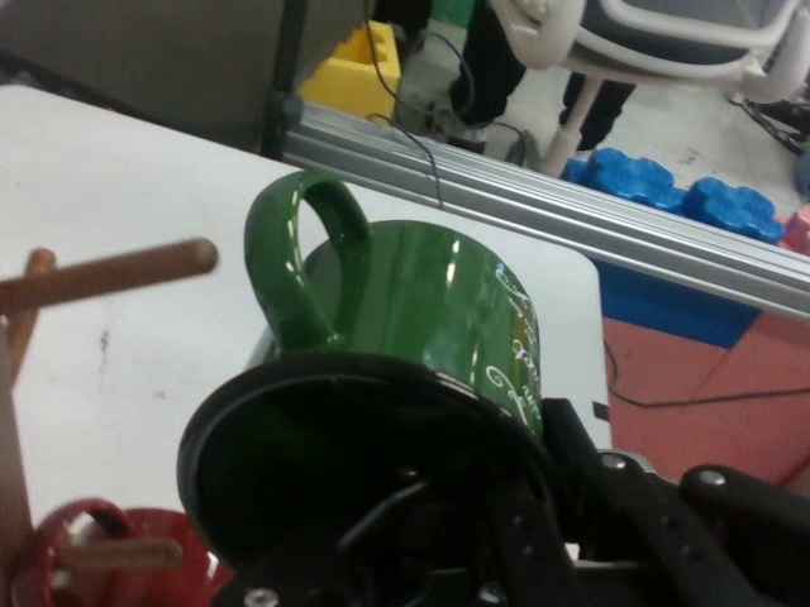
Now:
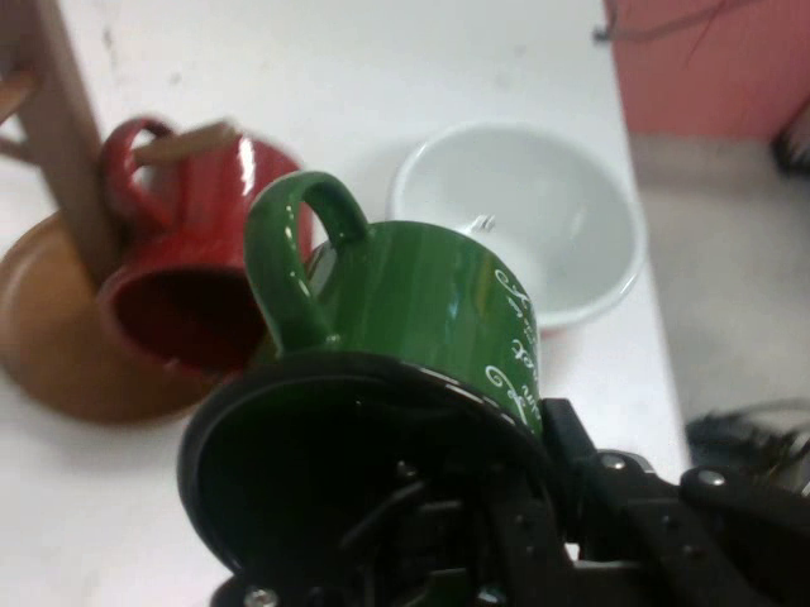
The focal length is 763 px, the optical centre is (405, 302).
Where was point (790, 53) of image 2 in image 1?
[785, 420]
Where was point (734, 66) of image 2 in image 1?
[729, 421]
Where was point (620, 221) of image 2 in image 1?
out of view
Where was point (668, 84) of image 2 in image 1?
[663, 426]
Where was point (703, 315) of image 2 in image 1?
out of view
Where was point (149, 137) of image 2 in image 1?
[89, 516]
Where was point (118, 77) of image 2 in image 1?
[102, 383]
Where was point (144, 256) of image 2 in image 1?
out of view
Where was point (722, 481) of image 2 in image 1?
on the gripper
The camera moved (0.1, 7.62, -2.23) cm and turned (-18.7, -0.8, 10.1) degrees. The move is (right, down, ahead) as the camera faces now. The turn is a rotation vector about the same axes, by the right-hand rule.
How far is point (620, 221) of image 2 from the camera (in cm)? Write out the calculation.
Match in image 1: out of view, so can't triangulate
Depth by eye ≈ 46.0 cm
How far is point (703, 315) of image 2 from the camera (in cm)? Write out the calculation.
Match in image 1: out of view, so can't triangulate
Depth by eye ≈ 137.0 cm
